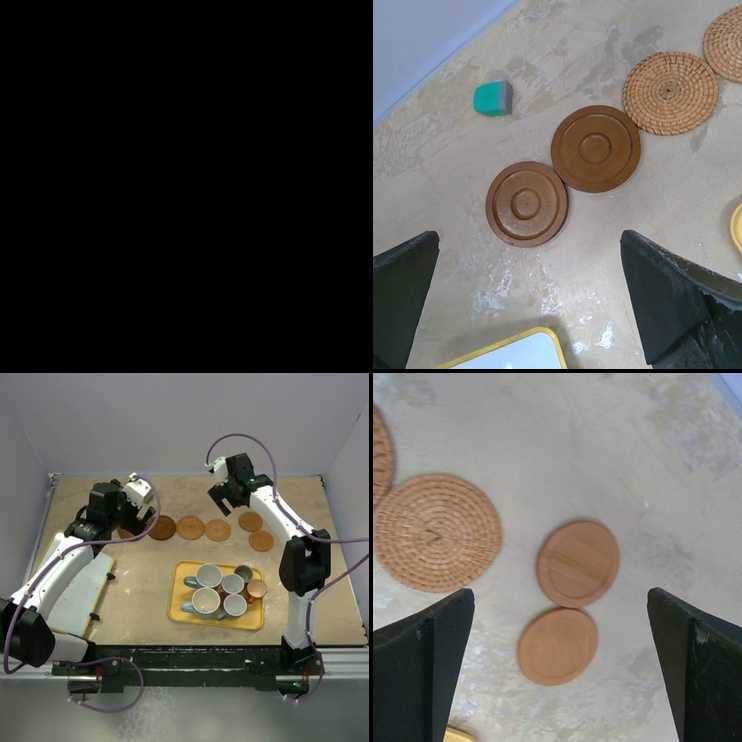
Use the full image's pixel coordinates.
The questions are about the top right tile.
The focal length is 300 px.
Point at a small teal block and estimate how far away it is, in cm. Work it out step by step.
Position in the image: (493, 99)
Edges: (473, 98), (512, 98)
Size in pixels = 512 - 473 = 39 px
True size ≈ 5.5 cm
Depth = focal length × true size / size in pixels = 300 × 5.5 / 39 = 42.3 cm
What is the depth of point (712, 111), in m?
0.337
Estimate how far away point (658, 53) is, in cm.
36.7
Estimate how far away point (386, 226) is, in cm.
45.2
